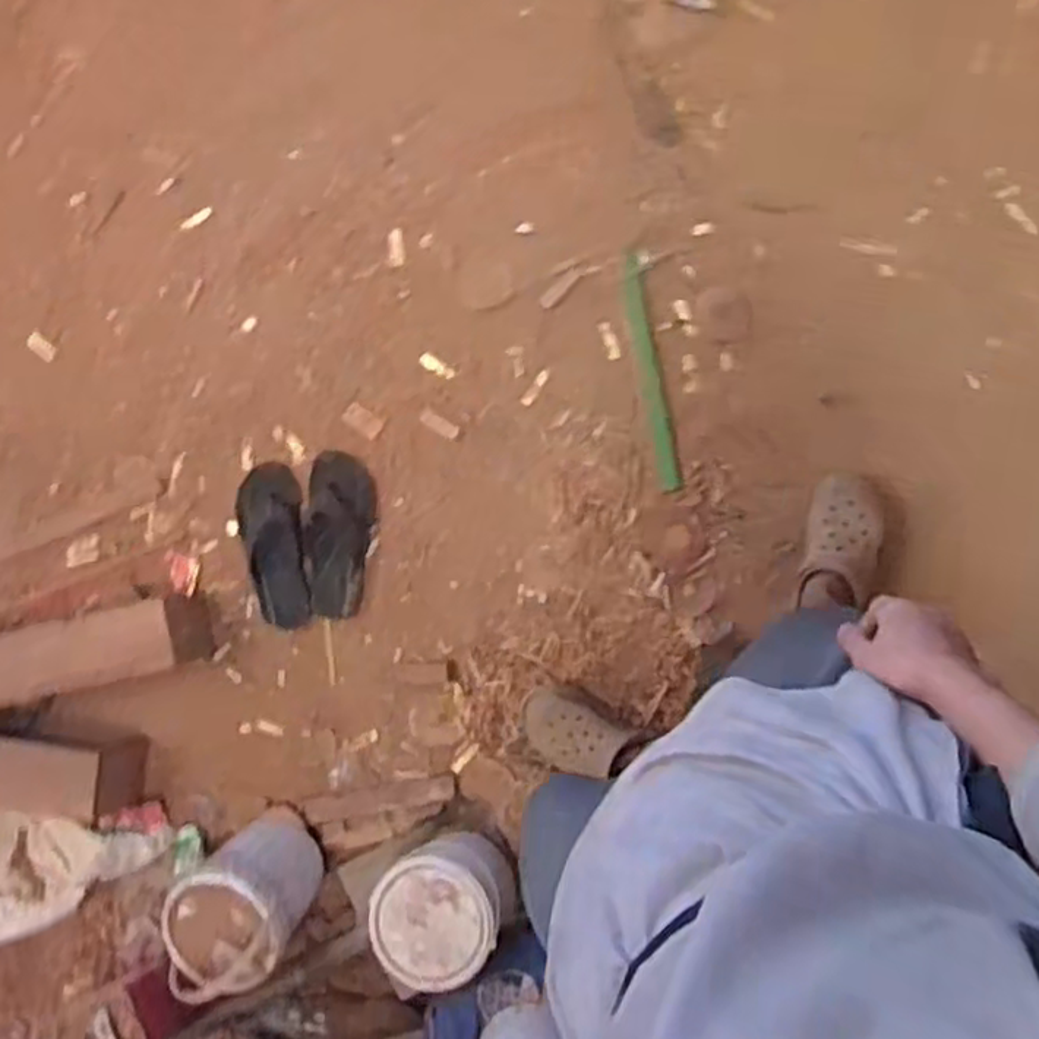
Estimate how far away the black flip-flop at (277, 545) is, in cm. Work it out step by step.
Edge pixels: (267, 461), (280, 629)
True size ≈ 28.1 cm
Size in pixels = √((280 − 267)² + (629 − 461)²) = 169 px
Focal length ≈ 970 px
Distance from the camera = focal length × true size ÷ size in pixels = 970 × 28.1 ÷ 169 = 161.3 cm
